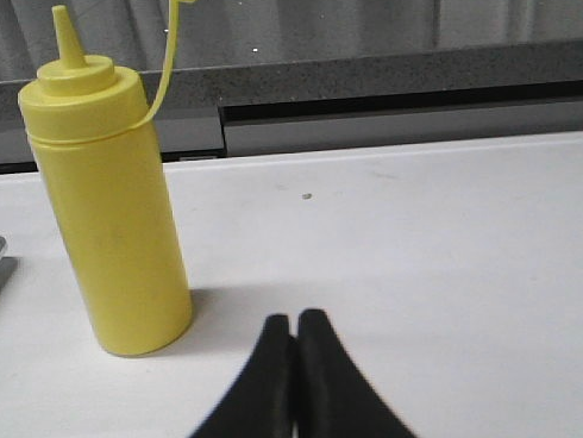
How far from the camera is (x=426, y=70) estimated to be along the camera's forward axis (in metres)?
0.54

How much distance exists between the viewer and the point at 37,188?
57.6 centimetres

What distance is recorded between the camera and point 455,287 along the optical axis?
1.294 ft

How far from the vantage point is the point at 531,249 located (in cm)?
42.3

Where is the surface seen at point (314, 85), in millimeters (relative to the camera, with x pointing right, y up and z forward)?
(22, 127, 552)

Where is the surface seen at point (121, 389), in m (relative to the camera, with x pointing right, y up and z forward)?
(-0.097, -0.097, 0.342)

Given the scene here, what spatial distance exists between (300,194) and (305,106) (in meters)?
0.12

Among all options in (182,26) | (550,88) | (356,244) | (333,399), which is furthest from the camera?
(182,26)

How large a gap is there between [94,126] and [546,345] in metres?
0.28

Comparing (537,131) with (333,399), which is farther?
(537,131)

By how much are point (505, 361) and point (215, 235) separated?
0.24m

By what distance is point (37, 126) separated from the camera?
11.17 inches

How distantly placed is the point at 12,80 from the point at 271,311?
1.184ft

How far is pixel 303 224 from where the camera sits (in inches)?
18.88

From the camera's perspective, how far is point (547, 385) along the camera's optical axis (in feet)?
1.04

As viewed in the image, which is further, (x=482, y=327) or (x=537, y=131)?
(x=537, y=131)

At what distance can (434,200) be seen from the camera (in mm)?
494

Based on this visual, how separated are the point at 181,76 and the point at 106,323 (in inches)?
11.14

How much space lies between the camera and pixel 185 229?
19.29 inches

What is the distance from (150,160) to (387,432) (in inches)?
10.46

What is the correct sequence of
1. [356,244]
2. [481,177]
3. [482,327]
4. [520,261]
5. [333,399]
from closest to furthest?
[333,399]
[482,327]
[520,261]
[356,244]
[481,177]

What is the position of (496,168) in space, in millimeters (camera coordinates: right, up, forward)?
(186, 46, 530)

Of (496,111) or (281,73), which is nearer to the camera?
(281,73)
